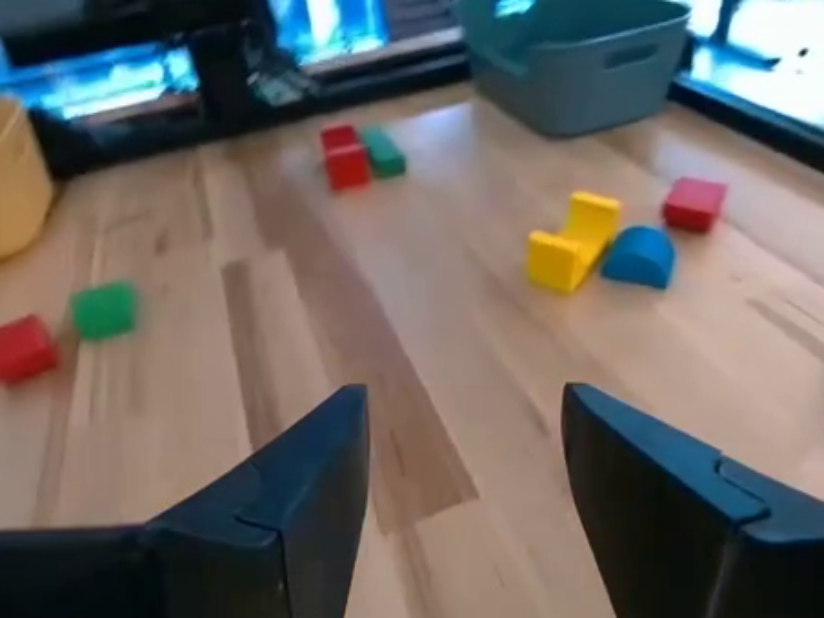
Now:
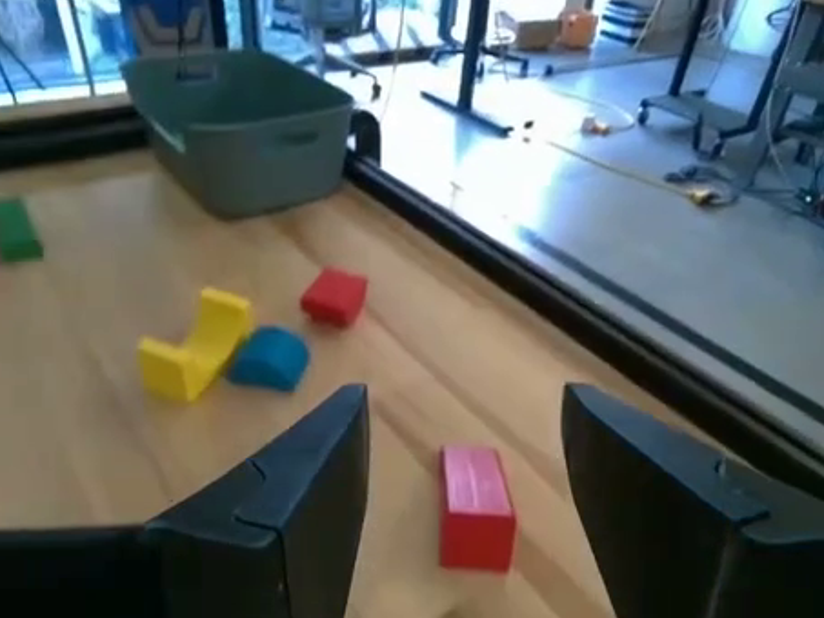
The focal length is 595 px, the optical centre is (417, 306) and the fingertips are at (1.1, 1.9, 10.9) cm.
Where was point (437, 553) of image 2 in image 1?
out of view
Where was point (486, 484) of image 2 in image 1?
out of view
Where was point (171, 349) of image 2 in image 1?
[562, 240]
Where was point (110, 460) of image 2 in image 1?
[515, 335]
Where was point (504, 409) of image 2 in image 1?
out of view
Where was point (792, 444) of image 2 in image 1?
out of view
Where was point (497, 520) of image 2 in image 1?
out of view
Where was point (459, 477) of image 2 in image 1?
out of view
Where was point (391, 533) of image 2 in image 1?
[802, 422]
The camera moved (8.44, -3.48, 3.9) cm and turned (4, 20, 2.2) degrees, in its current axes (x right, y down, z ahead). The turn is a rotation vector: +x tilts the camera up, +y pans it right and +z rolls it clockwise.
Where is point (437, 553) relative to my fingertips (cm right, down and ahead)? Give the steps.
Match in image 1: out of view, so can't triangulate
Estimated depth ≈ 25.1 cm
Right of the camera = (x - centre x) × depth / focal length = (437 - 417) × 25.1 / 595 = 0.8 cm
Down from the camera = (y - centre y) × depth / focal length = (553 - 306) × 25.1 / 595 = 10.4 cm
From the fingertips = (right, down, depth) - fingertips = (0.8, 10.4, 25.1) - (1.1, 1.9, 10.9) = (-0.3, 8.5, 14.2) cm
Between the fingers? no
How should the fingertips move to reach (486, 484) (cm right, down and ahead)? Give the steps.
Match in image 1: out of view, so can't triangulate
Estimated depth ≈ 26.2 cm
Right of the camera = (x - centre x) × depth / focal length = (486 - 417) × 26.2 / 595 = 3.0 cm
Down from the camera = (y - centre y) × depth / focal length = (484 - 306) × 26.2 / 595 = 7.8 cm
From the fingertips = (right, down, depth) - fingertips = (3.0, 7.8, 26.2) - (1.1, 1.9, 10.9) = (1.9, 5.9, 15.3) cm
Between the fingers? no
